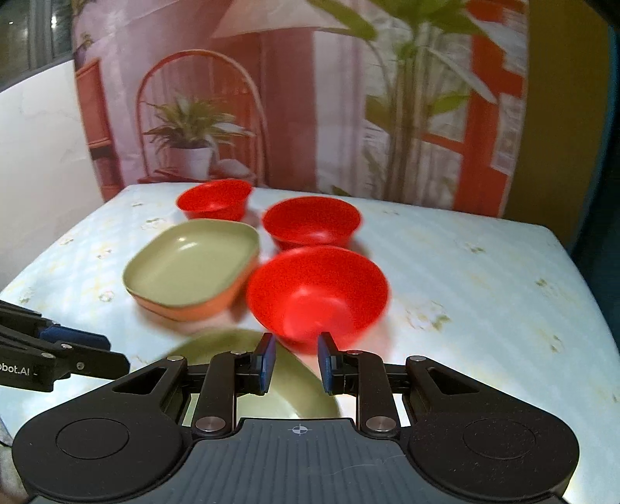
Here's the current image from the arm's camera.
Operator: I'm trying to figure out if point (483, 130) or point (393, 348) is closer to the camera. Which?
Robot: point (393, 348)
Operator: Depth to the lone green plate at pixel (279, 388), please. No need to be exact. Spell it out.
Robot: nineteen centimetres
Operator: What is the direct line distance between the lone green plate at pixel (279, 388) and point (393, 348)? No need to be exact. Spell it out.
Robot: eleven centimetres
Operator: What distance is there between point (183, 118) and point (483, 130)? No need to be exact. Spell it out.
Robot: sixty-five centimetres
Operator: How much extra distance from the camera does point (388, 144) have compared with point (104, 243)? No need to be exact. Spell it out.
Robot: seven centimetres
